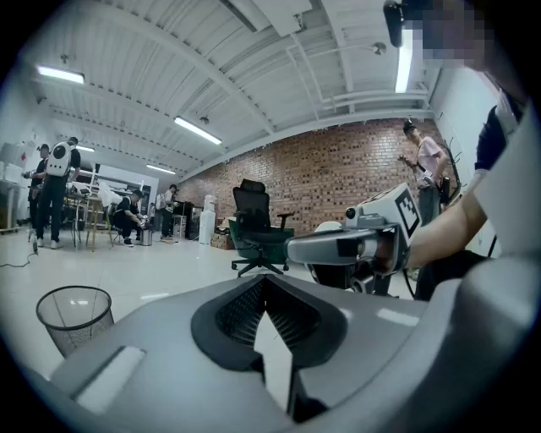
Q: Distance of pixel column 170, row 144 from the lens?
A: I'd estimate 310.3 centimeters.
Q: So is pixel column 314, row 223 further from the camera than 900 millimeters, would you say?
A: Yes.
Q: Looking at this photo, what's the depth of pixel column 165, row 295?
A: Approximately 63.1 centimeters.
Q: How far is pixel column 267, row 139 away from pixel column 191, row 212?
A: Estimated: 296.3 centimeters.
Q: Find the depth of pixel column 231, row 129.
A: Depth: 281.5 centimeters.
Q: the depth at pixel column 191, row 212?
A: I'd say 352.2 centimeters.
